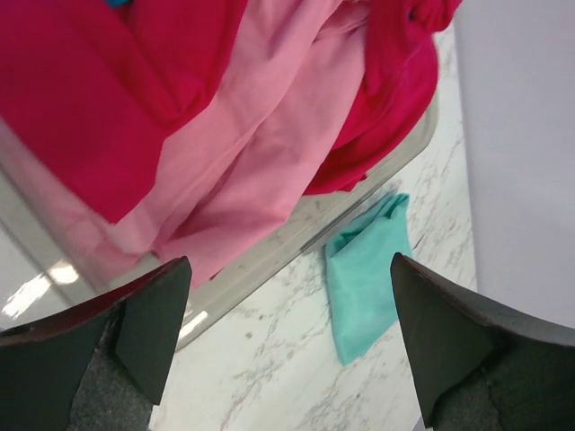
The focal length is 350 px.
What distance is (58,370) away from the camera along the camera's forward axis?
65mm

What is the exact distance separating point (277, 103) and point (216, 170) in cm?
7.3

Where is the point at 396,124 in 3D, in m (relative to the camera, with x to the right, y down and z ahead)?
(0.090, -0.080, 0.305)

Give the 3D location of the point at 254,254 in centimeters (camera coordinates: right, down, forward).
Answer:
(-4.3, 4.3, 40.2)

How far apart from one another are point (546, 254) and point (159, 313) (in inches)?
34.53

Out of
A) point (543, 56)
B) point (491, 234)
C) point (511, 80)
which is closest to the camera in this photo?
point (543, 56)

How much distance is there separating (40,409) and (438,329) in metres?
0.09

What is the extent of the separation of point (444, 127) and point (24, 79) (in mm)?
623

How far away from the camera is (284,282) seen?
44.7cm

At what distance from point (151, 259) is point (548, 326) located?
28.9cm

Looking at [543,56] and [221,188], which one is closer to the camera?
[221,188]

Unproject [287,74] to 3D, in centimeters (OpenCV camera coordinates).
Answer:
(-0.3, -10.6, 26.0)

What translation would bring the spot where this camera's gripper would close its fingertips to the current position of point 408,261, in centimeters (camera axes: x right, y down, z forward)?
(4.4, -0.2, -2.1)

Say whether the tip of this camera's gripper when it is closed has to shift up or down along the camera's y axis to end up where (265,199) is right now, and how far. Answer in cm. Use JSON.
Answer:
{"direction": "up", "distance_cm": 3.3}

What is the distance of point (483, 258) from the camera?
2.916ft

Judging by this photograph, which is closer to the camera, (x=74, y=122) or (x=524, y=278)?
(x=74, y=122)

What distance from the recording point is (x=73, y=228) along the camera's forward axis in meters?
0.24

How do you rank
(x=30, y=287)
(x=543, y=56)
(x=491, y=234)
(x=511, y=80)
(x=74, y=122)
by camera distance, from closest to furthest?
(x=74, y=122) < (x=30, y=287) < (x=543, y=56) < (x=511, y=80) < (x=491, y=234)

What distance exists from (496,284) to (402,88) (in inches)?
32.61

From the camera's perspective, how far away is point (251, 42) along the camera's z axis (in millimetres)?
253

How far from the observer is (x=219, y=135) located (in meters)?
0.28

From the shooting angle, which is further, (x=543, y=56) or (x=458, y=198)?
(x=458, y=198)

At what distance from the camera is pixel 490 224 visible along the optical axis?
0.81 meters

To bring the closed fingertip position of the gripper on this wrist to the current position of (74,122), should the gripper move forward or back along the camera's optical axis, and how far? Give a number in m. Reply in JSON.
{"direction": "forward", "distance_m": 0.038}

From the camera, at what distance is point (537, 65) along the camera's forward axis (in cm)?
54.1

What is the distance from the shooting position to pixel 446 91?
0.61m

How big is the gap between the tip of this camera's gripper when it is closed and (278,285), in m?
0.30
